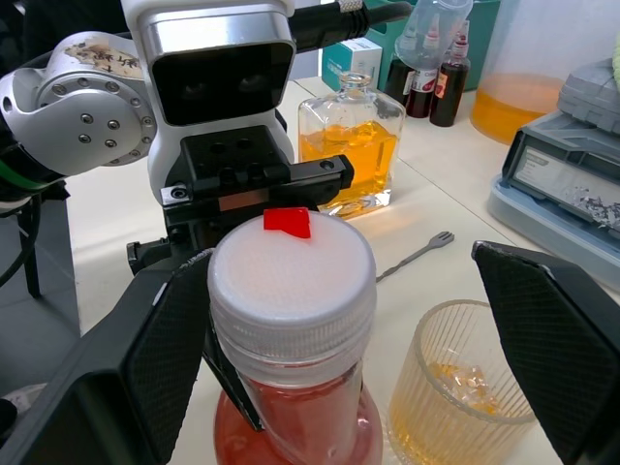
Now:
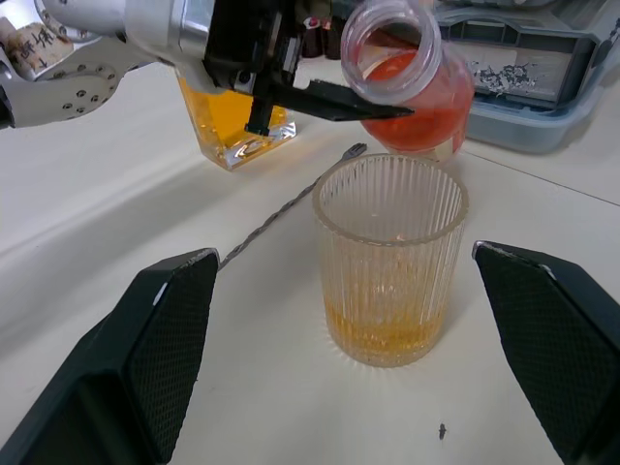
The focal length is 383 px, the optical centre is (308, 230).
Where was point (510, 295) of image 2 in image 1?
on the gripper
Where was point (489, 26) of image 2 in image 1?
[611, 162]
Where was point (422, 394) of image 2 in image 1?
out of view
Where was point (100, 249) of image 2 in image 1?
hidden
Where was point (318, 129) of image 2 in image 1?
[411, 203]
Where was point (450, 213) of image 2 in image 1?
hidden
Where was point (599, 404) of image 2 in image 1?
on the gripper
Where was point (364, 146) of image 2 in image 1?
[452, 237]
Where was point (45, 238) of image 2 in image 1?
hidden
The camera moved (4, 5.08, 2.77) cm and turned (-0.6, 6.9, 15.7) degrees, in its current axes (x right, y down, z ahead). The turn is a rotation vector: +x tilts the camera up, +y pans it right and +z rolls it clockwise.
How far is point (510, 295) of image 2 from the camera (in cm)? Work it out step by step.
Same point in image 1: it moves with the camera, so can't triangulate
Estimated depth ≈ 8.7 cm
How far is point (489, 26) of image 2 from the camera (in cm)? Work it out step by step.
Same point in image 1: (611, 162)
Lens distortion: too large to triangulate
Estimated depth ≈ 32.5 cm
